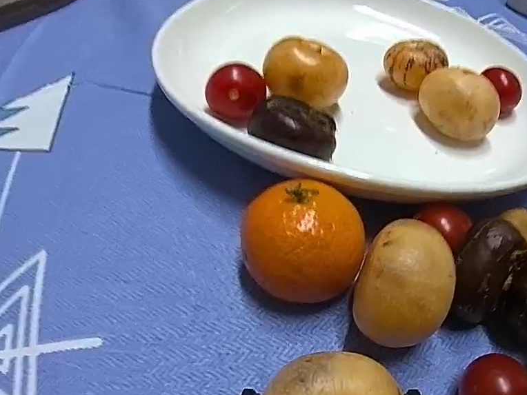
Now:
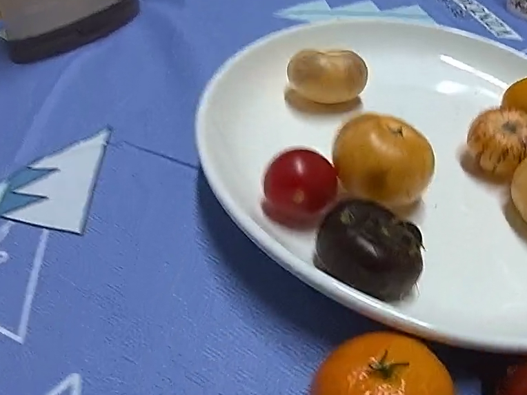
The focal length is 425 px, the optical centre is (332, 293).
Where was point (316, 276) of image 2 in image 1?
[245, 139]
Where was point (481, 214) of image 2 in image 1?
[392, 119]
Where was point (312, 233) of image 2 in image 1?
[244, 125]
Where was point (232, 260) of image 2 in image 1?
[178, 157]
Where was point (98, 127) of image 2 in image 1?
[64, 73]
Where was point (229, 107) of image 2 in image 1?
[178, 43]
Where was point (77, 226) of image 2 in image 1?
[46, 145]
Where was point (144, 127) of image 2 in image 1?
[103, 70]
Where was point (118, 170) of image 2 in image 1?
[81, 102]
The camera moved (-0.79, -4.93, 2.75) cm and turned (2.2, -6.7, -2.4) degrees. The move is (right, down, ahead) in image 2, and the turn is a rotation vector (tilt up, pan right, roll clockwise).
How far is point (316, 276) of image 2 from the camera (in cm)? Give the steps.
Same point in image 1: (245, 139)
Lens distortion: too large to triangulate
Depth by eye ≈ 13.1 cm
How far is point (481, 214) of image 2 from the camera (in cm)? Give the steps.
Same point in image 1: (392, 119)
Lens distortion: too large to triangulate
Depth by eye ≈ 19.5 cm
